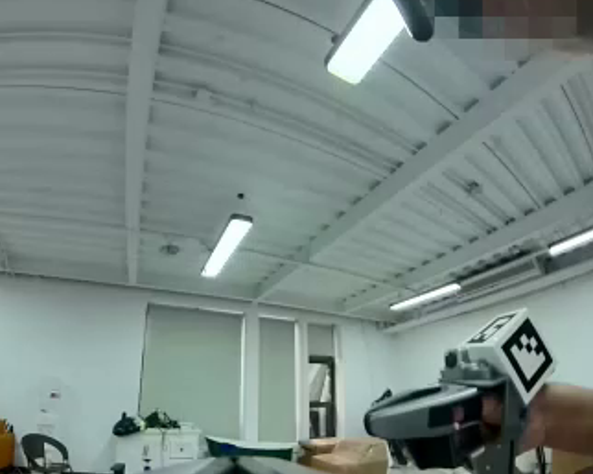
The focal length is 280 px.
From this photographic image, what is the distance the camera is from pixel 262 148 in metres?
1.986

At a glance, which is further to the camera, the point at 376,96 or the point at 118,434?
the point at 118,434

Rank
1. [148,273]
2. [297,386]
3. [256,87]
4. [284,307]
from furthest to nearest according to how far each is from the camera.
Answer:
[284,307] > [297,386] > [148,273] > [256,87]

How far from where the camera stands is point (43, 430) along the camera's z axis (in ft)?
5.566

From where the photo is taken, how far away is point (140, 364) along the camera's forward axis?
293.8cm

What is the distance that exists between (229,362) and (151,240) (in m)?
2.115

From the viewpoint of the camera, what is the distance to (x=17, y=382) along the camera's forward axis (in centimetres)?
195.1

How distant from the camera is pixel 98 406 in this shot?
7.750 feet

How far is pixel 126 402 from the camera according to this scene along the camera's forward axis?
2.574m

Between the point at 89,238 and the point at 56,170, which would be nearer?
the point at 56,170

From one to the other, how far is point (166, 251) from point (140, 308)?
5.160 feet

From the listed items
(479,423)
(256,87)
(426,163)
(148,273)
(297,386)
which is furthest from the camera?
(297,386)

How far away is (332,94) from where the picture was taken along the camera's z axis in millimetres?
1691

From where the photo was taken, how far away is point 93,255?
2.878 meters

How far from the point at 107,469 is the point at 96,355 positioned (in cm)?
149.8

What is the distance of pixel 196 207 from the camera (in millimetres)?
2439

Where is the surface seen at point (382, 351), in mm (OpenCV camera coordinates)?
(1759, 2134, 5183)

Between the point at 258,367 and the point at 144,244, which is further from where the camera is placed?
the point at 258,367

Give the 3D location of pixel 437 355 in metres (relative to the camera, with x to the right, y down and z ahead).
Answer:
(2.568, 1.898, 4.524)

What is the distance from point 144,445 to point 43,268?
2.658 m

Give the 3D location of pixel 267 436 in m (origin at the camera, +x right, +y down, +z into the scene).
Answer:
(-0.309, 2.882, 3.371)

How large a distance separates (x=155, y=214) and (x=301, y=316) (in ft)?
10.025

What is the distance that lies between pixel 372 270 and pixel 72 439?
14.750 feet
